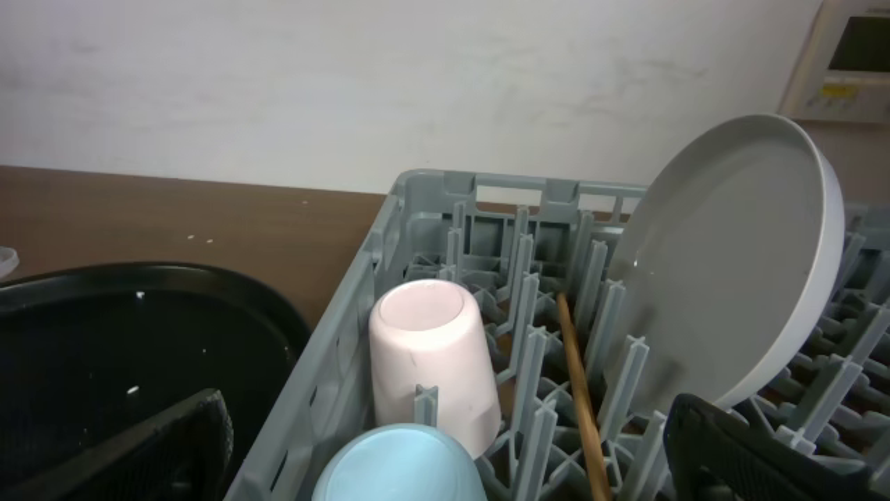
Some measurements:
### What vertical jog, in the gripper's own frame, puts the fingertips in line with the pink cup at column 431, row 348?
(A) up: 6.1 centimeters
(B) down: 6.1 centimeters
B

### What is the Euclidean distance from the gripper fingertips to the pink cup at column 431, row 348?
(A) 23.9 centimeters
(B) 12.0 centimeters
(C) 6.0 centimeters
B

